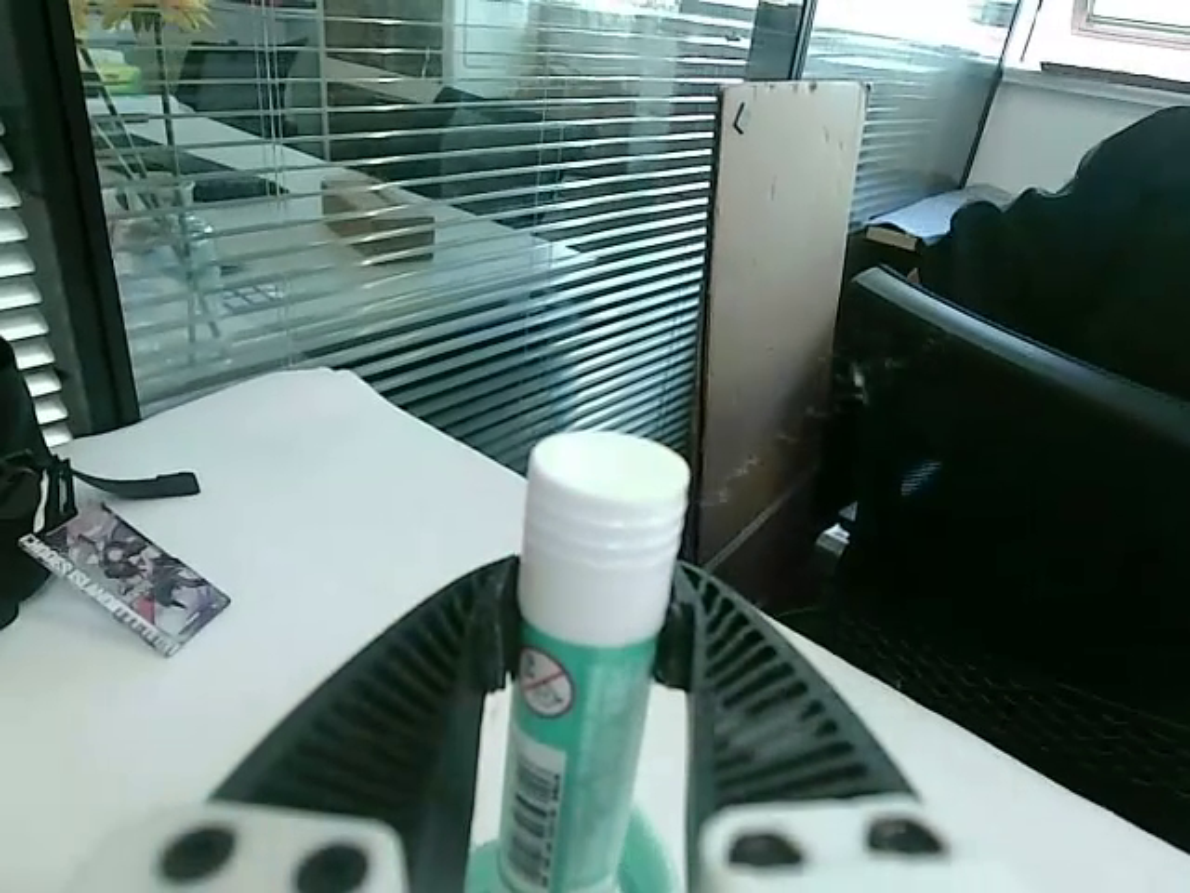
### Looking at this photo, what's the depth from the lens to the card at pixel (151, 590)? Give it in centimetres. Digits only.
44.9

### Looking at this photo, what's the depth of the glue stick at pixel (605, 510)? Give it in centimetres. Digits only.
11.6

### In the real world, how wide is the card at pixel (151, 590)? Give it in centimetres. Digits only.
4.3

